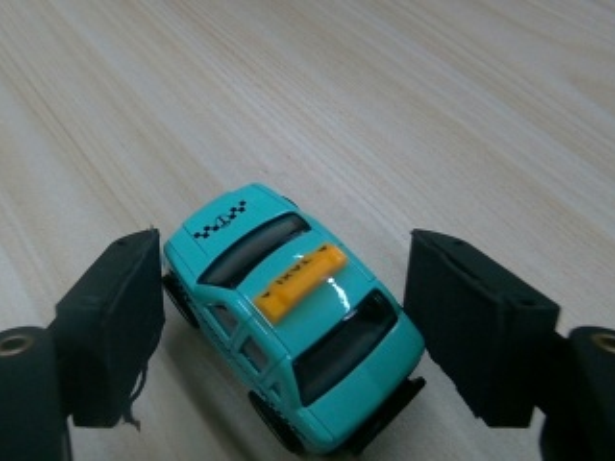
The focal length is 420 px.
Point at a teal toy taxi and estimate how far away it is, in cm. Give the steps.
Location: (295, 289)
Edge pixels: (233, 366), (364, 265)
Span in pixels = sqrt((364 - 233)**2 + (366 - 265)**2) = 165 px
Real span ~ 3.7 cm
Distance from the camera = focal length * real span / span in pixels = 420 * 3.7 / 165 = 9.4 cm
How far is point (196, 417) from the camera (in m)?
0.104
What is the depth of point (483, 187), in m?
0.136
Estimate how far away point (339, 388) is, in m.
0.084
